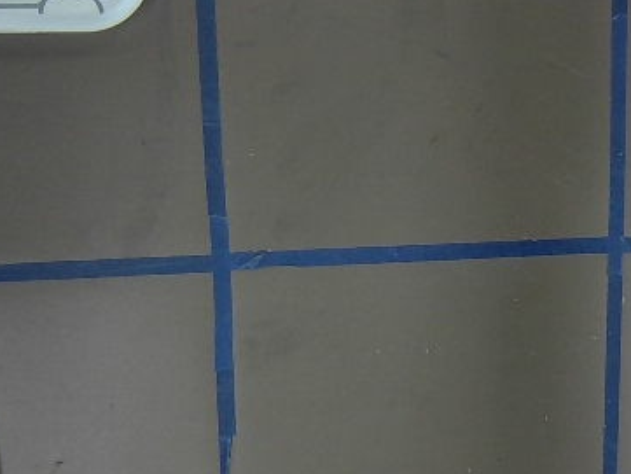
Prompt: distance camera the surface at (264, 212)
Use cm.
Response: 46.5 centimeters

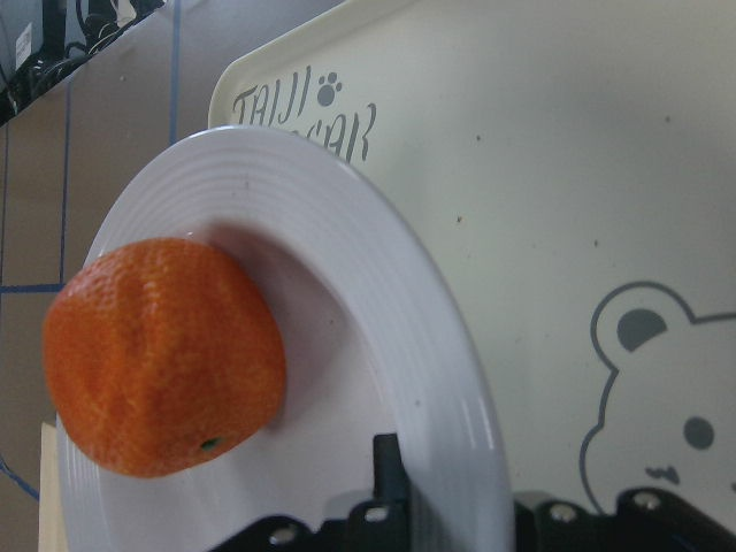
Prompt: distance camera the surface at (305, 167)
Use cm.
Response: 14.1 centimeters

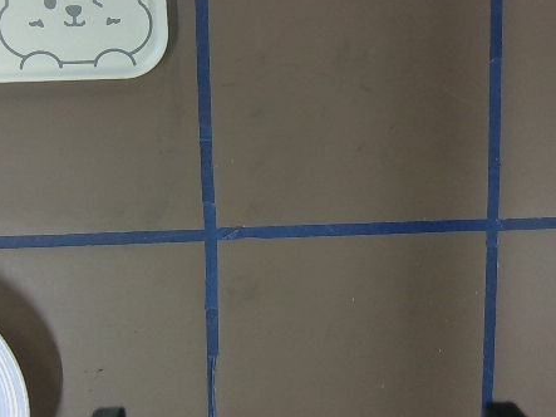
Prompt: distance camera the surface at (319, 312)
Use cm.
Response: 49.5 centimeters

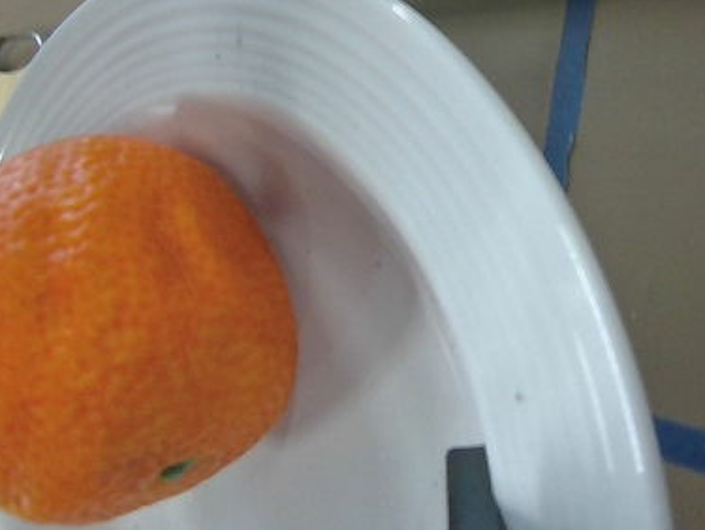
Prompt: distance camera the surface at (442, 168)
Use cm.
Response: 13.0 centimeters

